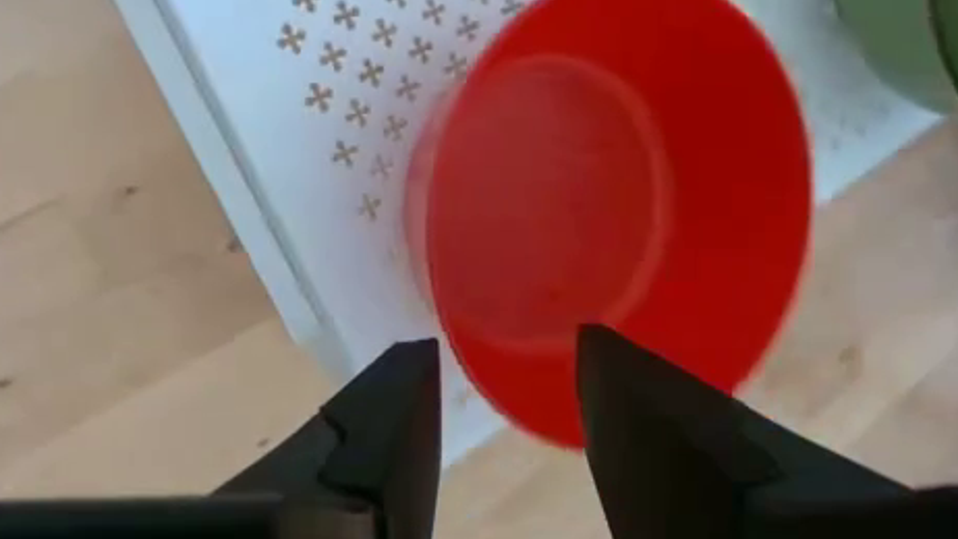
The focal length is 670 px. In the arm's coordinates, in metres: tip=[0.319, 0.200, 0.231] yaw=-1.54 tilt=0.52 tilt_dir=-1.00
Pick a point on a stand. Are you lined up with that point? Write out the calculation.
Stand: pixel (237, 48)
Where the gripper would land: (336, 272)
Gap right in the image: about -0.025 m
Gap up in the image: about 0.060 m
Image right, in the arm's axes = (cos(yaw), sin(yaw)) = (cos(-1.54), sin(-1.54)) = (0.031, -1.000)
Image up, in the arm's axes = (-sin(yaw), cos(yaw)) = (1.000, 0.031)
Move = gap right * image right + gap up * image up = -0.025 * (0.031, -1.000) + 0.060 * (1.000, 0.031) = (0.059, 0.027) m
Goal = tip + move = (0.319, 0.200) + (0.059, 0.027) = (0.378, 0.227) m
Distance to move = sqrt(0.059^2 + 0.027^2) = 0.065 m
Lined up (within 0.02 m)? 0.065 >= 0.02, so no
